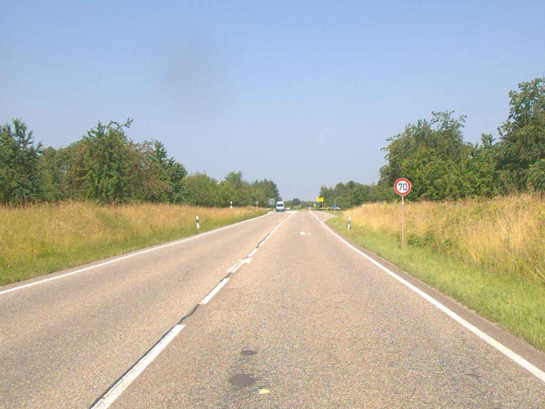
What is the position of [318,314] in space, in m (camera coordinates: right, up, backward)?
(0.69, -1.57, -10.26)

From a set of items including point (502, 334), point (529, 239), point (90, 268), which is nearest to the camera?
point (502, 334)

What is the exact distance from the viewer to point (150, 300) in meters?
12.0

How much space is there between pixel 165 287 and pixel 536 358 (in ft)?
27.6

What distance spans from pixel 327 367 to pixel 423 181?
6764 centimetres

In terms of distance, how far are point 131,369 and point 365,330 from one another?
3.34 m

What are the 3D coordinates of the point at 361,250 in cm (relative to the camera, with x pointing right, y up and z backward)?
(341, -166, -2620)

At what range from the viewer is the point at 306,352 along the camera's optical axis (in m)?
7.53

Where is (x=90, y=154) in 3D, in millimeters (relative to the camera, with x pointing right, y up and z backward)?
(-16850, 4452, -64791)

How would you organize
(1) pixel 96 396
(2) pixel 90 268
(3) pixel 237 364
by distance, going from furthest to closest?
1. (2) pixel 90 268
2. (3) pixel 237 364
3. (1) pixel 96 396

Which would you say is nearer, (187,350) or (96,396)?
(96,396)

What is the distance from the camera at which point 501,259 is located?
51.8 feet

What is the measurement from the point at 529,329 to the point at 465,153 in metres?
70.5

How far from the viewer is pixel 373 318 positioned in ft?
32.1

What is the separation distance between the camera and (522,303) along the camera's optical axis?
10.3 m

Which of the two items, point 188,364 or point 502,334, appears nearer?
point 188,364

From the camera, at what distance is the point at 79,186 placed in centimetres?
7204

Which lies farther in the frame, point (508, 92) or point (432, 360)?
point (508, 92)

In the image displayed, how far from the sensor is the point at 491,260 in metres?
17.0

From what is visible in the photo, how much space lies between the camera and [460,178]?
217ft

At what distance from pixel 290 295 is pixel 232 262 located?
320 inches

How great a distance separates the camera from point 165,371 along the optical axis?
6.78m

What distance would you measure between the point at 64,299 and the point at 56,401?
6675mm
